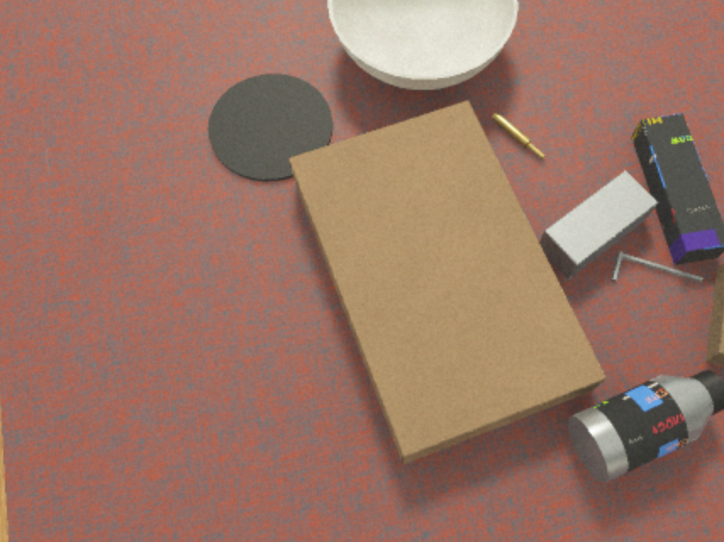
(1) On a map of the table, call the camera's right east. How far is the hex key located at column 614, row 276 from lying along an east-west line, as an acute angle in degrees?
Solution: 20
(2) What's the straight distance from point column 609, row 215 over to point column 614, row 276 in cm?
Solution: 5
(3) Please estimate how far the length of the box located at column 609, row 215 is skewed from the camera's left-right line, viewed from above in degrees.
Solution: 37
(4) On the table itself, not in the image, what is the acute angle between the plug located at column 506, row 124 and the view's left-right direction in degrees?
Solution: 47
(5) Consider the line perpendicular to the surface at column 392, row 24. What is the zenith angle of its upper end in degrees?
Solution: 4
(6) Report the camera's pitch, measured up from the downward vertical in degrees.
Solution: 24
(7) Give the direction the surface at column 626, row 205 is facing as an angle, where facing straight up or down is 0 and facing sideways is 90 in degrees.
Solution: 0
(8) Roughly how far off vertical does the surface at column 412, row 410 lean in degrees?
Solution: 90
